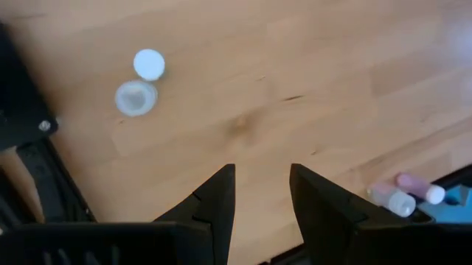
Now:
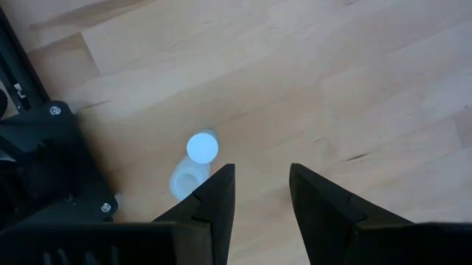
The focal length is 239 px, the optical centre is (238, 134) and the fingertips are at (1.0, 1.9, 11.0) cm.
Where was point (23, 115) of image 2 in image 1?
out of view
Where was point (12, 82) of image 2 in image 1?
out of view
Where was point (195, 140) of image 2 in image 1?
[142, 55]
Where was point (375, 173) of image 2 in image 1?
[307, 113]
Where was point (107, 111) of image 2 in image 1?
[41, 27]
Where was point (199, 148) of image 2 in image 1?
[146, 63]
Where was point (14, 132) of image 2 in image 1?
out of view
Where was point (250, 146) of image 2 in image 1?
[197, 78]
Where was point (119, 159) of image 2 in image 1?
[60, 80]
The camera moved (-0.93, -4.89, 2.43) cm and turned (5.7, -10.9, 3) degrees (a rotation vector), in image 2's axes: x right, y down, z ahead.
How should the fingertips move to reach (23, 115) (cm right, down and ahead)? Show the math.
Same point in image 1: out of view, so can't triangulate
Estimated depth ≈ 22.4 cm
Right of the camera ≈ -20.3 cm
Down from the camera ≈ -1.8 cm
From the fingertips = (right, down, depth) − fingertips = (-20.3, -1.8, 22.4) − (1.0, 1.9, 11.0) = (-21.3, -3.7, 11.4) cm
Between the fingers? no
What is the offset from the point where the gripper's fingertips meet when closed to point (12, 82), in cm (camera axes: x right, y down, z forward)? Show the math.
Same point in image 1: out of view, so can't triangulate
Estimated depth ≈ 22.9 cm
Right of the camera ≈ -21.9 cm
Down from the camera ≈ -5.1 cm
From the fingertips = (right, down, depth) − fingertips = (-21.9, -5.1, 22.9) − (1.0, 1.9, 11.0) = (-22.9, -7.0, 11.9) cm
Between the fingers? no
